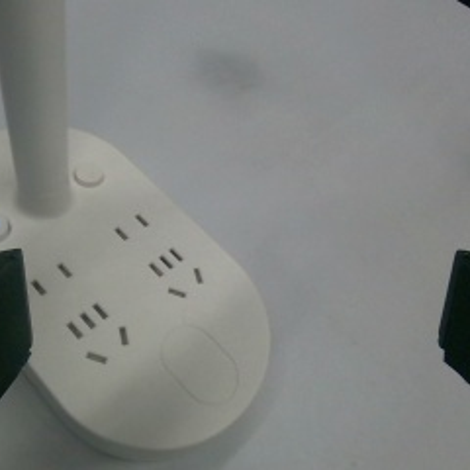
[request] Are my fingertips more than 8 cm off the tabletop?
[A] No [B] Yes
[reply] [B] Yes
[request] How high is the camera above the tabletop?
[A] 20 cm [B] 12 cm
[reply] [A] 20 cm
